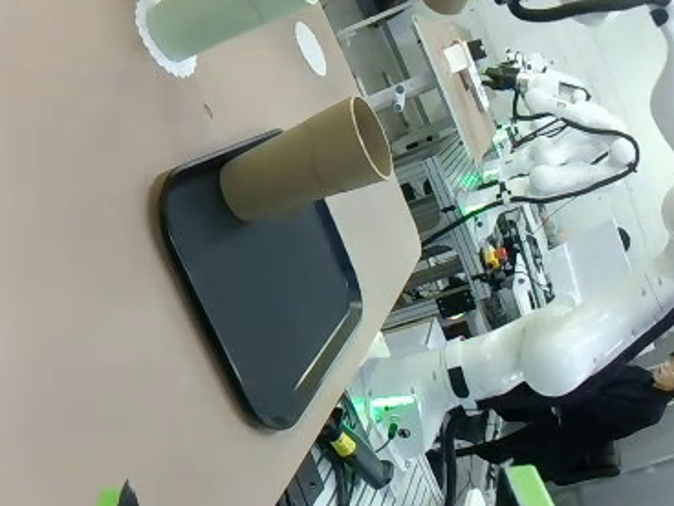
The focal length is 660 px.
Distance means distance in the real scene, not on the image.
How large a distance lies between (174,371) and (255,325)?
0.14m

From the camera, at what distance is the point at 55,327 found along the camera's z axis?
412 mm

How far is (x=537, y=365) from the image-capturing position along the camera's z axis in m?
1.02

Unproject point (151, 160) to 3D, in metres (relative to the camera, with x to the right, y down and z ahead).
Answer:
(-0.164, -0.082, 0.565)

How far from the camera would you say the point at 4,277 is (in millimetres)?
384

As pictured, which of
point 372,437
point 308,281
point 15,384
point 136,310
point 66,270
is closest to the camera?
point 15,384

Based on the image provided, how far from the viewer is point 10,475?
1.120ft

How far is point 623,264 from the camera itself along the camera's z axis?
8.192 ft

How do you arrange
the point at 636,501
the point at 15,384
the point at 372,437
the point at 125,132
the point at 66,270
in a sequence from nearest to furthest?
the point at 15,384
the point at 66,270
the point at 125,132
the point at 372,437
the point at 636,501

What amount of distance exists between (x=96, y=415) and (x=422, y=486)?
0.99 metres

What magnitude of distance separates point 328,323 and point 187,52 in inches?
13.82

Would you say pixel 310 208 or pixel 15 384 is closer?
pixel 15 384

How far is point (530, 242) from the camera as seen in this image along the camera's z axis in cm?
309.5

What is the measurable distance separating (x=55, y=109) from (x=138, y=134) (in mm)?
98

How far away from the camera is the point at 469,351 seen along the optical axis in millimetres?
1111

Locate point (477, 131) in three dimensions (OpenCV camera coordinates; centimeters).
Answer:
(57.5, -49.5, 263.7)

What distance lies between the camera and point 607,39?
5051mm

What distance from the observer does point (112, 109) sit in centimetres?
53.6

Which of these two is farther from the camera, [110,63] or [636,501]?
[636,501]

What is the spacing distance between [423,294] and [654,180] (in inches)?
128.41

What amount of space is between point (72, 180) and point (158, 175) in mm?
111

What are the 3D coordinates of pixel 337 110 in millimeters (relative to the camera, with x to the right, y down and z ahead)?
(2, -131, 603)

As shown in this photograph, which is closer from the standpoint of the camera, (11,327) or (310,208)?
(11,327)
